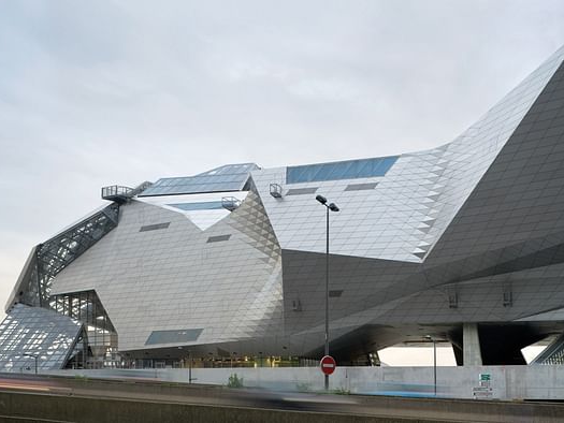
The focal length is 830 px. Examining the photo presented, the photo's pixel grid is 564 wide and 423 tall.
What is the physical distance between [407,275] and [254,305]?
1506cm

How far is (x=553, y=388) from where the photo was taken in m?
48.2

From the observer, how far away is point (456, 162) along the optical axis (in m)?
63.7

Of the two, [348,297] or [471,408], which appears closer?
[471,408]

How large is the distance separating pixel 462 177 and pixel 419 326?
12268mm

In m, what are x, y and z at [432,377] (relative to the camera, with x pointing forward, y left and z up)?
(51.58, -9.37, -10.34)

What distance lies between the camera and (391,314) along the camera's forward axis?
6254 centimetres

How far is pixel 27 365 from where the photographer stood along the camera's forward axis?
76715mm

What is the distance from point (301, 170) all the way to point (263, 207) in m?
4.59

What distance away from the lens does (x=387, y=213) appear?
64317mm

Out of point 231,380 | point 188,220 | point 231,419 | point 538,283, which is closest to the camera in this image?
point 231,419

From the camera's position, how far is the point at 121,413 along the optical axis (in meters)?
15.4

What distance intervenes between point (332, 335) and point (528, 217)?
18.4 meters

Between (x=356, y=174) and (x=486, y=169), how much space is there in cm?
1477

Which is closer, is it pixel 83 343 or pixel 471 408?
pixel 471 408

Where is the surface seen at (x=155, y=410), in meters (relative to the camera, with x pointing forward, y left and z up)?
(15.26, 2.35, -3.69)

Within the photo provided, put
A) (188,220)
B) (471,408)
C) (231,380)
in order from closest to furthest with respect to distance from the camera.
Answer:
(471,408)
(231,380)
(188,220)

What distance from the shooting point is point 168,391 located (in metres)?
30.3

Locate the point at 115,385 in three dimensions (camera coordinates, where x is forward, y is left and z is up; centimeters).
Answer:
(3241, 655, -687)

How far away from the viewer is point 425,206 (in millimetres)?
63234

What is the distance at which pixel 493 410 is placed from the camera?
77.6ft

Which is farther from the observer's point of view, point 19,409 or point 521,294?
point 521,294

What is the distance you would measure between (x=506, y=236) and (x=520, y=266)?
3202 millimetres
